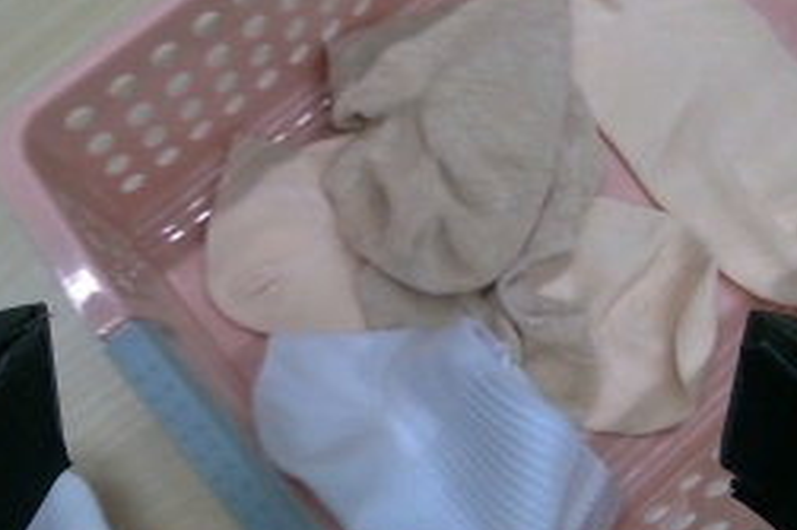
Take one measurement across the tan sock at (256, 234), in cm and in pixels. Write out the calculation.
Physical size ≈ 4.7 cm
Endpoints: (206, 236), (336, 232)
Size in the image = √((336 − 206)² + (236 − 232)²) = 130 px
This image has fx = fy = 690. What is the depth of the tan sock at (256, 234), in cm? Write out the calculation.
Depth = focal length × physical size ÷ size in the image = 690 × 4.7 ÷ 130 = 24.9 cm
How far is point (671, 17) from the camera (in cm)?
26.5
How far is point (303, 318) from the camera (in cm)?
24.6
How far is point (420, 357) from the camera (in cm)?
20.5
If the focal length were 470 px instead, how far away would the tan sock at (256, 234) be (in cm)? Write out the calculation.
Depth = focal length × physical size ÷ size in the image = 470 × 4.7 ÷ 130 = 17.0 cm
